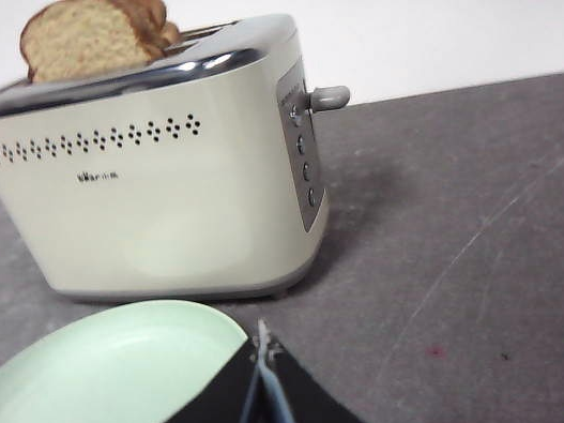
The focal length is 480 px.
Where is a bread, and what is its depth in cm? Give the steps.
Position in the image: (74, 44)
Opposite edges: (19, 46), (173, 24)
Size in the image = √((173 − 19)² + (46 − 24)²) = 156 px
Real size ≈ 10.9 cm
Depth = focal length × real size ÷ size in the image = 480 × 10.9 ÷ 156 = 33.5 cm
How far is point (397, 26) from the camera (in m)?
0.66
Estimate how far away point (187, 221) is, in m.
0.33
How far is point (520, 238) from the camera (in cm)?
36.5
